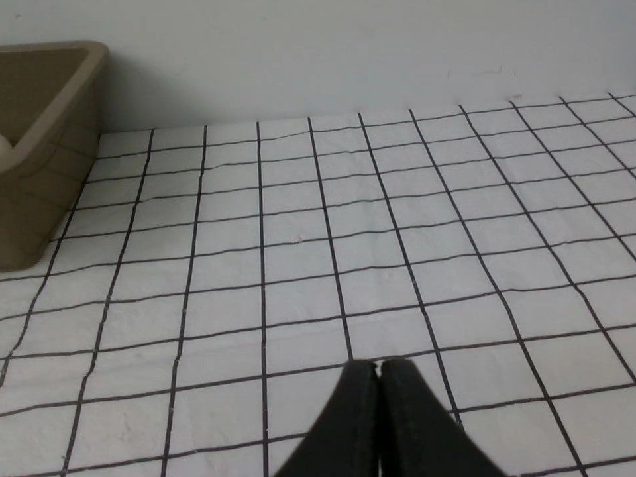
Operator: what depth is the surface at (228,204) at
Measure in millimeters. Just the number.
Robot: 473
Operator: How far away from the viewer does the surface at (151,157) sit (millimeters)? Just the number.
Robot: 543
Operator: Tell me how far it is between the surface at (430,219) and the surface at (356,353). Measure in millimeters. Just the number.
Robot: 139
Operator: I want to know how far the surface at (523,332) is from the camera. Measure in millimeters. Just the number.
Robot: 337
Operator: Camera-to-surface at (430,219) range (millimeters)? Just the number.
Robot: 433
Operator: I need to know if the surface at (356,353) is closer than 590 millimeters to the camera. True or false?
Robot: True
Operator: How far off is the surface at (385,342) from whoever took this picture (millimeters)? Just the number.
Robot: 340
